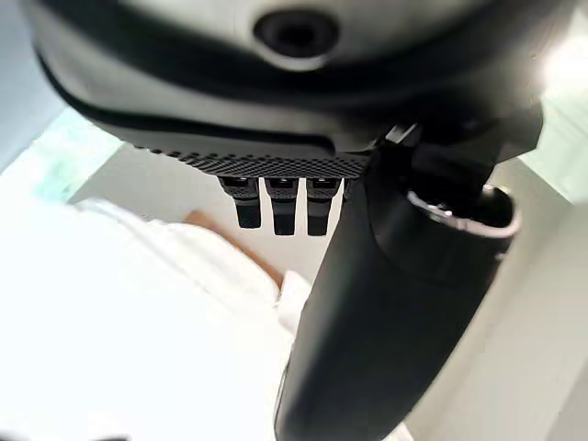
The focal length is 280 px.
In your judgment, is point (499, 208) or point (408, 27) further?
point (499, 208)

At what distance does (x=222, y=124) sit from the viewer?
0.061 m

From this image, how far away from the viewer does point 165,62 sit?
49 millimetres

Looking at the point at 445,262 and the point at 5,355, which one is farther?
the point at 5,355

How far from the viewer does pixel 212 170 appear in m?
0.090

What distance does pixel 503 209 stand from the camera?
0.072 meters

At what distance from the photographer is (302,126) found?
0.201 ft

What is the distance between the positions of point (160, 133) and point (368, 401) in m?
0.094

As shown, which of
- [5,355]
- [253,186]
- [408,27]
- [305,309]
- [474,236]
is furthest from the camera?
[5,355]

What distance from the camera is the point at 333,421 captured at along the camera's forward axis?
0.293 ft

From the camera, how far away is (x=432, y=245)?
68 millimetres

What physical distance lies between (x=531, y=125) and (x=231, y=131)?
69mm

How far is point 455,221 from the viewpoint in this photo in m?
0.066

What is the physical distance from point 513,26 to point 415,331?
6.8 cm

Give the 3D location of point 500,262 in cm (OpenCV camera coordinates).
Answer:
(4.9, 0.8, 7.1)

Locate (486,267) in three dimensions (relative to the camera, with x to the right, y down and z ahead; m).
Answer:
(0.044, 0.009, 0.069)

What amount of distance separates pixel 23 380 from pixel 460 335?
314 millimetres

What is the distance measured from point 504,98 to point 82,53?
79 millimetres

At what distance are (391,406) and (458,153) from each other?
7.5cm

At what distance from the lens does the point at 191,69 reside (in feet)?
0.165

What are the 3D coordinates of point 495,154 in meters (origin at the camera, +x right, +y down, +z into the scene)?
(0.044, -0.018, 0.065)

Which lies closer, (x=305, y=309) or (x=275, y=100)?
(x=275, y=100)

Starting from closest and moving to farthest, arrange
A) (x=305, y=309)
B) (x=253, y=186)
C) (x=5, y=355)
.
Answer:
(x=305, y=309), (x=253, y=186), (x=5, y=355)
